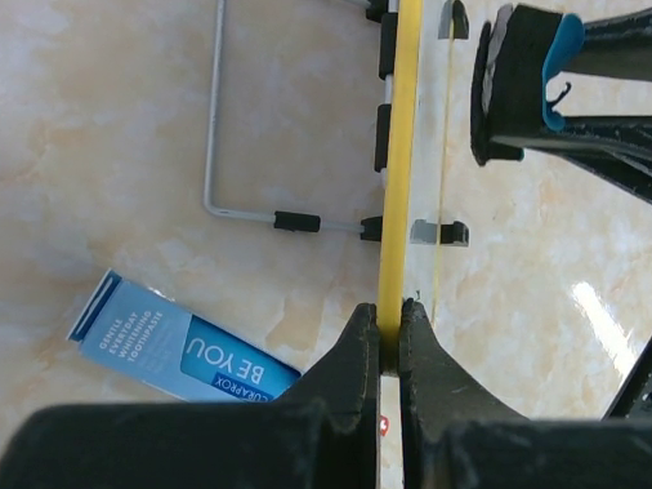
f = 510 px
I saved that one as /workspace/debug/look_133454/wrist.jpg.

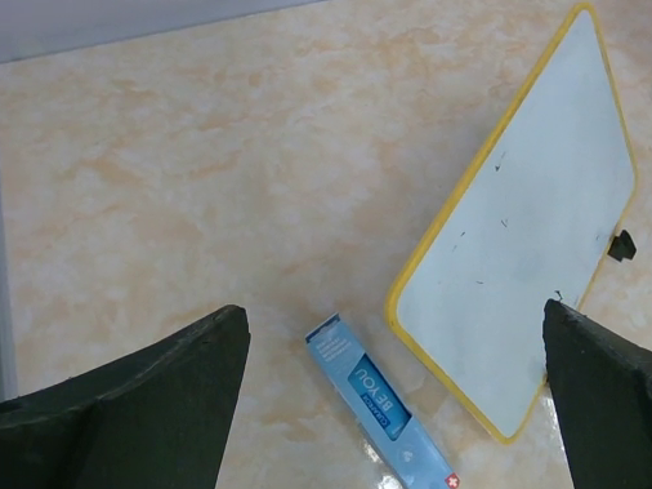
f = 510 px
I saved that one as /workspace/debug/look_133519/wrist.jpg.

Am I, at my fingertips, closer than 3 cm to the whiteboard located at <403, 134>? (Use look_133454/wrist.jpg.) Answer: No
